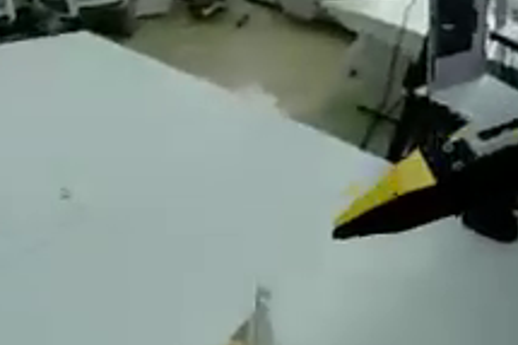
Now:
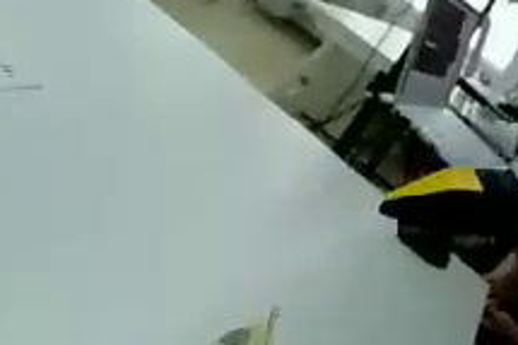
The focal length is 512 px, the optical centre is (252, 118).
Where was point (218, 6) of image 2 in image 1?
[248, 29]
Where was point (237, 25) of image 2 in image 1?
[272, 40]
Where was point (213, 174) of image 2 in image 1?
[274, 228]
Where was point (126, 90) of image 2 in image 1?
[176, 173]
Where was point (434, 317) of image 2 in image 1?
[508, 294]
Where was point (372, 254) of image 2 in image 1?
[441, 252]
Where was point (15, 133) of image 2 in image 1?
[89, 253]
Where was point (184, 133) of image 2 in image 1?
[239, 197]
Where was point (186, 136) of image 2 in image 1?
[242, 199]
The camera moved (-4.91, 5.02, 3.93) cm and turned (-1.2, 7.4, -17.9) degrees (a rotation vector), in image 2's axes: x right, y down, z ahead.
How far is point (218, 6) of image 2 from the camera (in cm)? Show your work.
Match in image 1: (248, 29)
Lens distortion: small
Without the rotation = (248, 29) rotated by (1.2, -7.4, 17.9) degrees = (212, 10)
Disparity in x = 212 - 218 = -6 px, too small to triangulate
Depth by eye: about 451.8 cm
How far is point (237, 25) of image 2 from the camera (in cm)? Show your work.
Match in image 1: (272, 40)
Lens distortion: small
Without the rotation = (272, 40) rotated by (1.2, -7.4, 17.9) degrees = (232, 29)
Disparity in x = 232 - 237 = -5 px, too small to triangulate
Depth by eye: about 431.2 cm
